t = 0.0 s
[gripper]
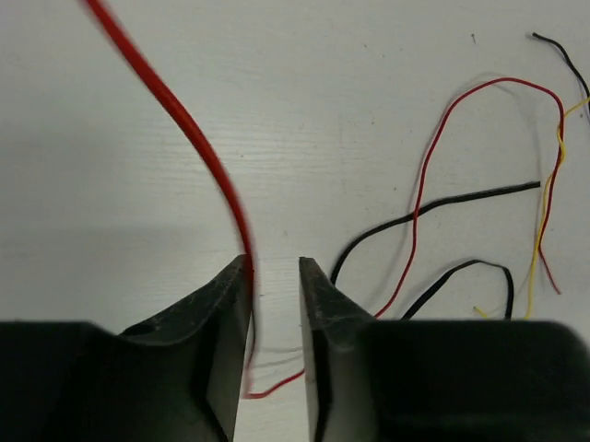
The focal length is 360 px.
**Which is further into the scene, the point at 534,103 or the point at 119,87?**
point at 534,103

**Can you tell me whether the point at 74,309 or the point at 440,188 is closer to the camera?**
point at 74,309

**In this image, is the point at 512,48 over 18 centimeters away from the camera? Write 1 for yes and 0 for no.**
1

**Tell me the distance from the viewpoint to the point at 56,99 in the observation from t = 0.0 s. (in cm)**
21.2

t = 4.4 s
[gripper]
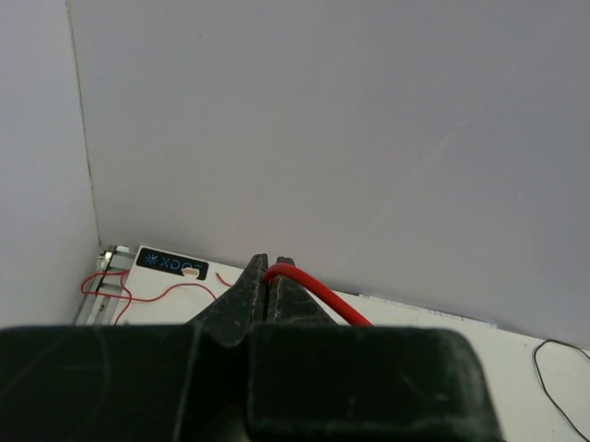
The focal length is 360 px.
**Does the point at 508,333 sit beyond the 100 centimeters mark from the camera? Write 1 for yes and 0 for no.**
0

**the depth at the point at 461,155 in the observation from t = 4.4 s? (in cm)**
40.8

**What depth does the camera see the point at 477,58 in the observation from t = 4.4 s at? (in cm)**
32.0

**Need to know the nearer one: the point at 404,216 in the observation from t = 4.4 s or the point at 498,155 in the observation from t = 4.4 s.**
point at 498,155 in the observation from t = 4.4 s

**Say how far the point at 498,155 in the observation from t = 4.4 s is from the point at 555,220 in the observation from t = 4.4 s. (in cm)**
16.4

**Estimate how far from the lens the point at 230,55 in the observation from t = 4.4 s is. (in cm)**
32.7

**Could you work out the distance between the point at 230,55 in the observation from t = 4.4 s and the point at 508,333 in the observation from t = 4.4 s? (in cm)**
75.6

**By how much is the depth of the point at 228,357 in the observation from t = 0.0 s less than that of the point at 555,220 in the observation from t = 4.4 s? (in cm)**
38.3

